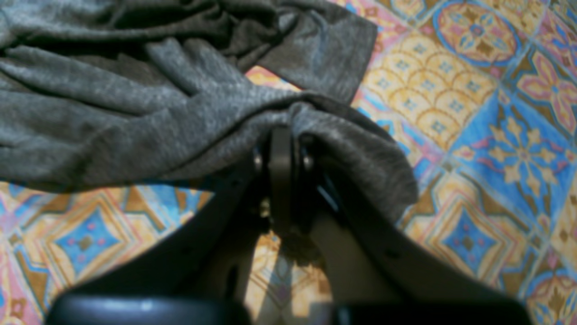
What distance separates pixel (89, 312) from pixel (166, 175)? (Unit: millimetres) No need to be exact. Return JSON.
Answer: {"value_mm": 120}
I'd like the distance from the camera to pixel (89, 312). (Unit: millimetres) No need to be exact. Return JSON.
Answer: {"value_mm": 39}
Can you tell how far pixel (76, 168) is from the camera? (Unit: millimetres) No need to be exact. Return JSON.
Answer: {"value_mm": 141}
